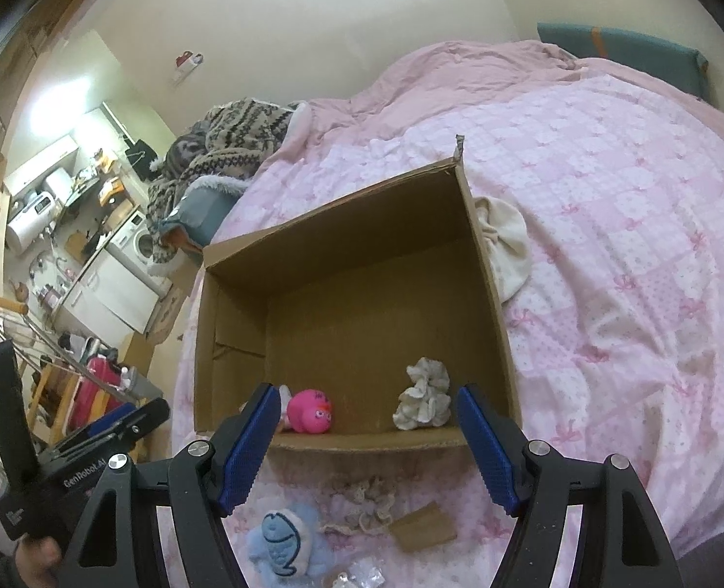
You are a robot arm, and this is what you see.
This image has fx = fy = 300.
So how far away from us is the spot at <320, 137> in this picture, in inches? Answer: 40.5in.
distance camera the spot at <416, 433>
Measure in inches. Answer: 7.9in.
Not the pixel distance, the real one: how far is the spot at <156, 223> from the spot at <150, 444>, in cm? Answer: 122.0cm.
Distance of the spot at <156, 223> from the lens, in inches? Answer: 34.7in.
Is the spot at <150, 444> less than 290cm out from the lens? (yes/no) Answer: Yes.
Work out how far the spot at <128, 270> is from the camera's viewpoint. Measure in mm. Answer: 2203mm.
